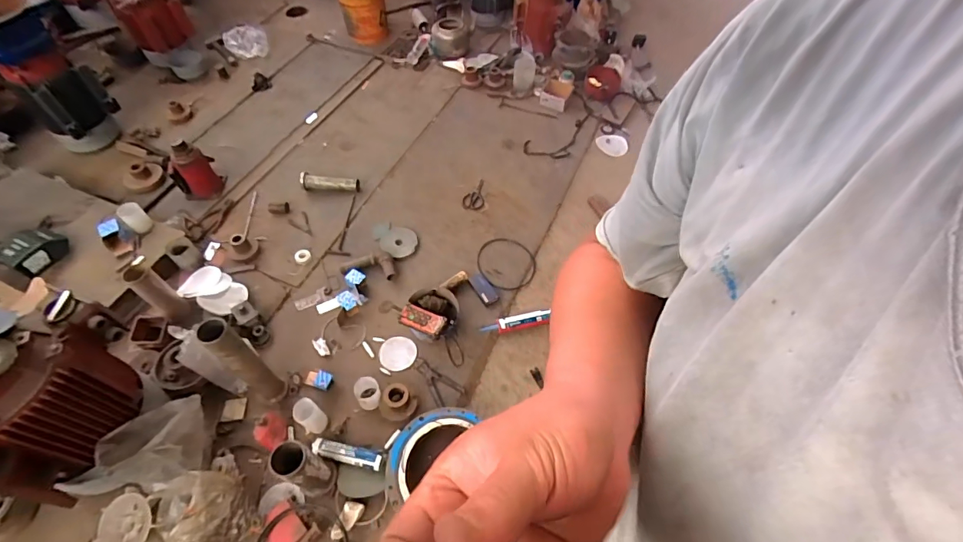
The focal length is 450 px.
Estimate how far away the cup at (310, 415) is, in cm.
141.0
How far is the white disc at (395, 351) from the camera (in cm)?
163.8
